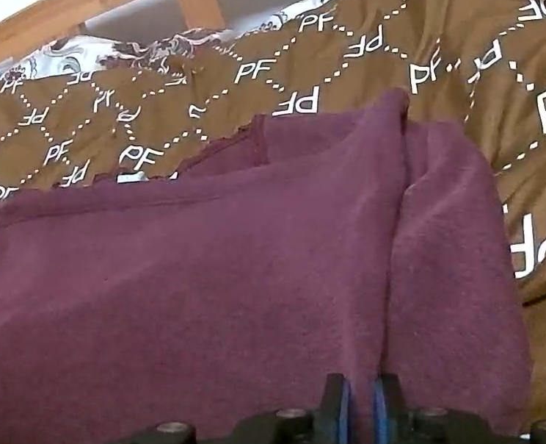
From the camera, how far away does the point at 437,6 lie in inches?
14.56

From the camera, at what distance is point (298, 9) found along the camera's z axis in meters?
0.565

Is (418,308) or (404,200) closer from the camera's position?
(418,308)

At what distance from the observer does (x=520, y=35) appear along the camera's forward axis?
288 millimetres

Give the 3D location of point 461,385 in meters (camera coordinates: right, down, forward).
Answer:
(0.052, 0.046, 0.142)

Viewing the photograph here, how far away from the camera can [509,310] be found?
0.530 ft

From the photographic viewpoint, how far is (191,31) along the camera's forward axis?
62.9 cm

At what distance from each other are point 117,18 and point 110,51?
2.14 inches

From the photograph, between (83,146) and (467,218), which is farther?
(83,146)

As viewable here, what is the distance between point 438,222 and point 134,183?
0.848ft

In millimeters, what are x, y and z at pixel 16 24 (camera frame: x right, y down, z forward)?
(-364, -273, 662)

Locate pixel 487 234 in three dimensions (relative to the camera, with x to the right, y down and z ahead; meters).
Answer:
(0.077, 0.004, 0.186)

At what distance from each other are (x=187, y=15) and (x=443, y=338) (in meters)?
0.580

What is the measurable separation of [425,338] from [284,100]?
0.286 meters

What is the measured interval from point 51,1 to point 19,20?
0.059 meters

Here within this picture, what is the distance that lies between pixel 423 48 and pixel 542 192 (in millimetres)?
201

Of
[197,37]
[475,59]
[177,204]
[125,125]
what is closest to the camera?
[475,59]

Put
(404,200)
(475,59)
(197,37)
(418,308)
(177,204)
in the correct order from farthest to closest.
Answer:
1. (197,37)
2. (177,204)
3. (475,59)
4. (404,200)
5. (418,308)

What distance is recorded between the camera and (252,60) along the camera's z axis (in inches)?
18.13

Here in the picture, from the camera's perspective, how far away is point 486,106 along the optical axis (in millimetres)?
271

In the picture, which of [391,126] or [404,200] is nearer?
[404,200]

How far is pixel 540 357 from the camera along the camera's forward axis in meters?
0.154

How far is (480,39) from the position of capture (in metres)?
0.307
